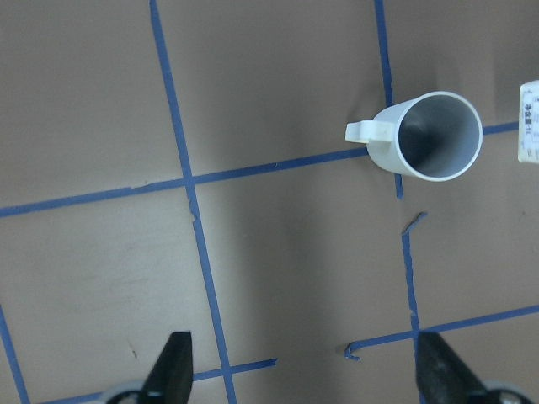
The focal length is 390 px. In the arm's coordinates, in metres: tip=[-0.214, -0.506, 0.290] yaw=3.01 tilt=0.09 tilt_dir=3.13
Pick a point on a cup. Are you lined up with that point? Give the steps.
Cup: pixel (427, 136)
Where the gripper would land: (262, 227)
Gap right in the image ≈ 0.191 m
Gap up in the image ≈ 0.100 m
Image right, in the arm's axes = (cos(yaw), sin(yaw)) = (cos(3.01), sin(3.01)) = (-0.991, 0.131)
Image up, in the arm's axes = (-sin(yaw), cos(yaw)) = (-0.131, -0.991)
Move = gap right · image right + gap up · image up = 0.191 · (-0.991, 0.131) + 0.100 · (-0.131, -0.991) = (-0.202, -0.074) m
Target = tip + move = (-0.214, -0.506) + (-0.202, -0.074) = (-0.416, -0.580) m
Distance to move = √((-0.202)² + (-0.074)²) = 0.215 m
Lined up (within 0.02 m)? 0.215 ≥ 0.02, so no
